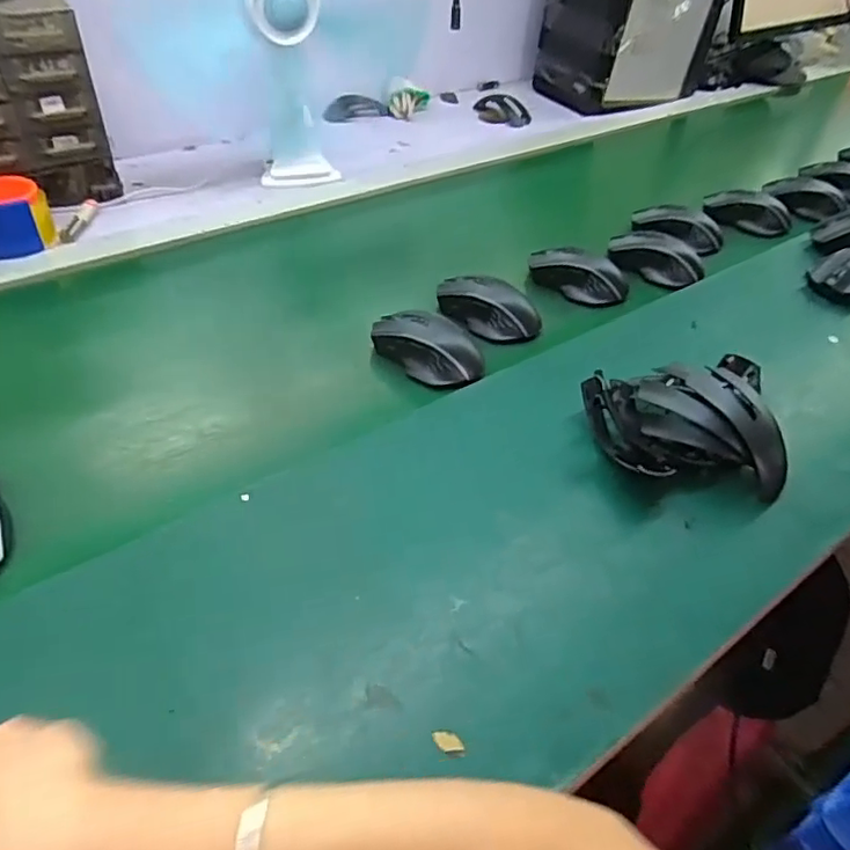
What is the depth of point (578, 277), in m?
0.743
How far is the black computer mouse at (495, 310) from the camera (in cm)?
70.4
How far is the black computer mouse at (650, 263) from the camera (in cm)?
81.3
